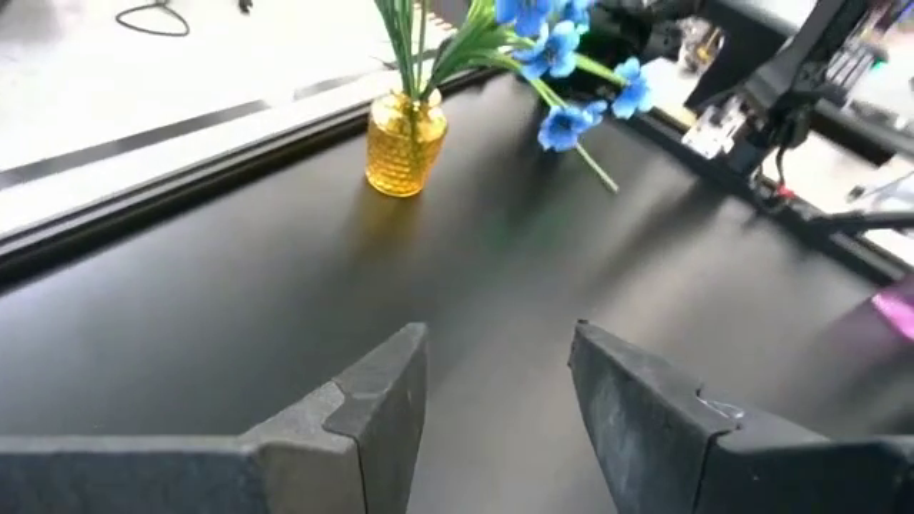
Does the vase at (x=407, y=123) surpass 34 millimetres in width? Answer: yep
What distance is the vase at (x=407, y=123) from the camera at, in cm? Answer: About 41.0 centimetres.
